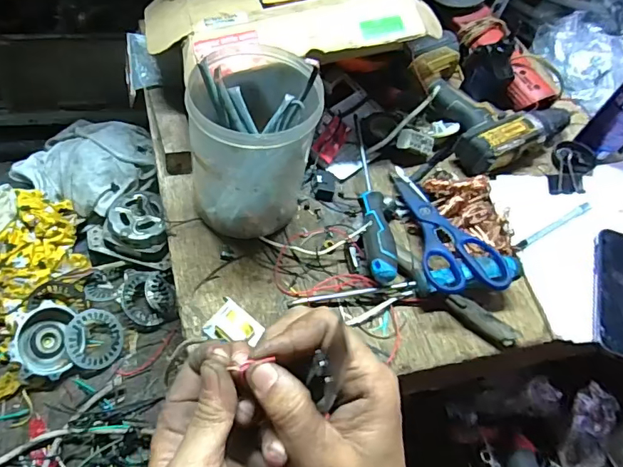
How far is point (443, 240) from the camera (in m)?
0.554
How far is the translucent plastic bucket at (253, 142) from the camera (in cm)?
53.4
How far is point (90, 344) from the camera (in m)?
0.790
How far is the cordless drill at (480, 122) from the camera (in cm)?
68.9
